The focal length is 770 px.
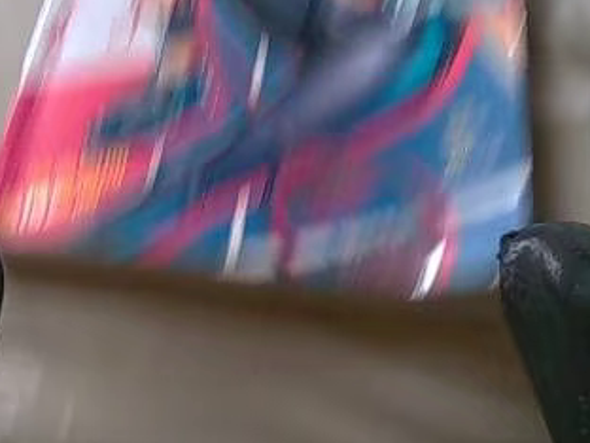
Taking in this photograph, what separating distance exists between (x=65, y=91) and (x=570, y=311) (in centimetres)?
14.0

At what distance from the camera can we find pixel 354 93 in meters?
0.179

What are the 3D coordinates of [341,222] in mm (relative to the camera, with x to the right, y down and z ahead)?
(10, 0, 169)

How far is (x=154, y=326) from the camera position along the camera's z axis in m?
0.164

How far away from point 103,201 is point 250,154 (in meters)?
0.036

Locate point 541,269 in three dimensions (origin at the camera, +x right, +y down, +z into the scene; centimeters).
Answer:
(2.9, 0.6, 9.4)

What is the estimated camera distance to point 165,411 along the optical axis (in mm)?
159

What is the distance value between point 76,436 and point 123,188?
5.6 cm

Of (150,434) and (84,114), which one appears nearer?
(150,434)

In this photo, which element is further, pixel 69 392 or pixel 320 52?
pixel 320 52

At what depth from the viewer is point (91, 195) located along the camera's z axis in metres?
0.174

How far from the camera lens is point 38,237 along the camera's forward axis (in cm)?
17.1

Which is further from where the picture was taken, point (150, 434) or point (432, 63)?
point (432, 63)

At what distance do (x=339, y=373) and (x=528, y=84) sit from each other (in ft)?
0.260

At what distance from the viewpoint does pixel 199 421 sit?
0.159 m

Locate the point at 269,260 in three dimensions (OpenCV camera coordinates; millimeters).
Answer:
(-6, 8, 168)

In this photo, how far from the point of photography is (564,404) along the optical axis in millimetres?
89

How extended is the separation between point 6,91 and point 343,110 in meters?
0.088

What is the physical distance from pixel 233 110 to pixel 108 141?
0.031m

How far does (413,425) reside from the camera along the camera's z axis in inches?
6.25

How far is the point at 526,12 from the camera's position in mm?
184
